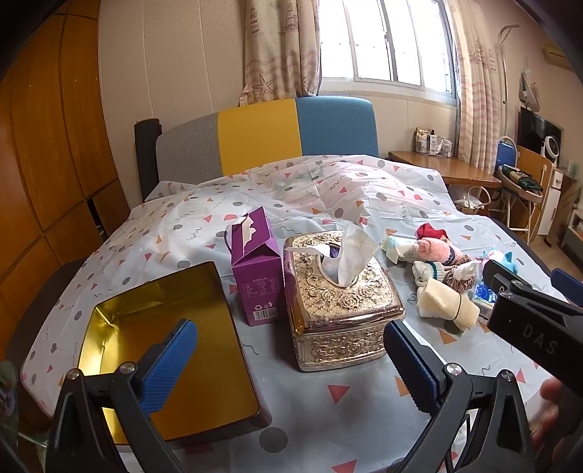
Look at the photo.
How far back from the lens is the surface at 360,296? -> approx. 221mm
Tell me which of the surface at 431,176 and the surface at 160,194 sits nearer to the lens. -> the surface at 431,176
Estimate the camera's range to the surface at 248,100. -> approx. 1017mm
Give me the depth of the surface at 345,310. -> approx. 209mm
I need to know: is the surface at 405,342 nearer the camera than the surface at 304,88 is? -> yep
